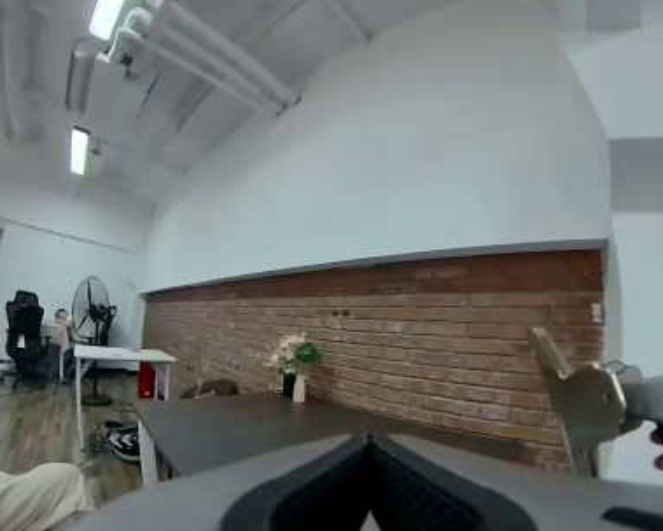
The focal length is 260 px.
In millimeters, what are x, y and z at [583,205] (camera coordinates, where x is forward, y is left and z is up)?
(610, -767, 217)

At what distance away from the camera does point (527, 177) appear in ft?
2.46

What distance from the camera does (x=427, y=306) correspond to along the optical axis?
1.01 metres

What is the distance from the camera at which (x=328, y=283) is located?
1.41 meters

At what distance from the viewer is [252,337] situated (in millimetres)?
1753

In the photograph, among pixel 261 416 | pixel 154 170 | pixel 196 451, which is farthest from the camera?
pixel 154 170

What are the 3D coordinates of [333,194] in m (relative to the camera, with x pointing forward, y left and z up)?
(1.354, -0.006, 0.365)

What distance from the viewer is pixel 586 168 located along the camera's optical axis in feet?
2.03

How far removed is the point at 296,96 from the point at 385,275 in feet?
5.29

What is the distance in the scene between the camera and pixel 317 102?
5.656 feet

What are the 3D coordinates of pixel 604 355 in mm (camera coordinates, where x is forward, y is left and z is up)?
(548, -860, -260)

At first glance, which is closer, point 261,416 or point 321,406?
point 261,416

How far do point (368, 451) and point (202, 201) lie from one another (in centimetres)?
305.7

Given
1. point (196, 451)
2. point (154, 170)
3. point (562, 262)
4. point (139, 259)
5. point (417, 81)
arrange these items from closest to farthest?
1. point (196, 451)
2. point (562, 262)
3. point (417, 81)
4. point (154, 170)
5. point (139, 259)

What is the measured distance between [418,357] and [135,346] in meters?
5.00

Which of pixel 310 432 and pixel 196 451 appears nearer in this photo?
pixel 196 451

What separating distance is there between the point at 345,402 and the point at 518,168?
122.3 centimetres

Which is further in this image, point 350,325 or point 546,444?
point 350,325

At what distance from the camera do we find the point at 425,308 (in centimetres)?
101.4

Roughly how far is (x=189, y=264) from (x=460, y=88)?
2.60 meters

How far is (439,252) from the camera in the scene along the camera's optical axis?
931 mm

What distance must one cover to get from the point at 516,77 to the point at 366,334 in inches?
51.79

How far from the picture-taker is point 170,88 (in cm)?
221.8
